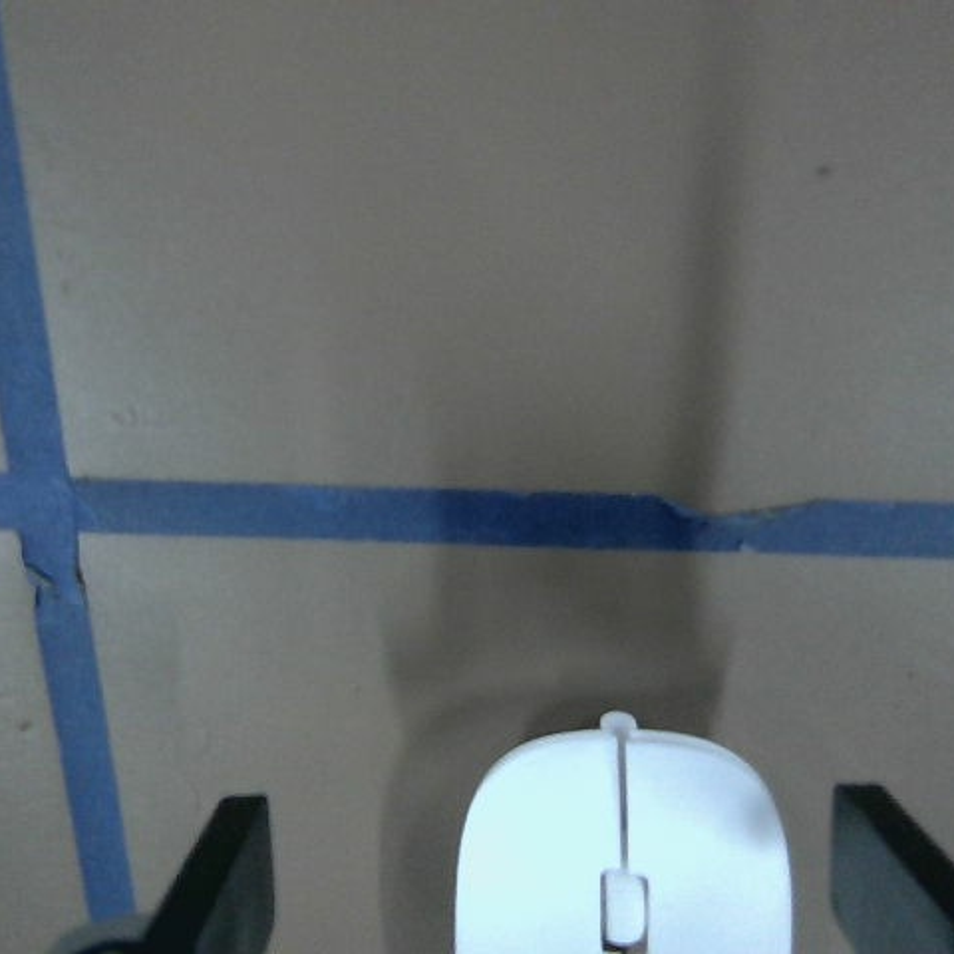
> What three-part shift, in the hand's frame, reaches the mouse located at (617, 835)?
Right: 0.011m, then down: 0.000m, then back: 0.009m.
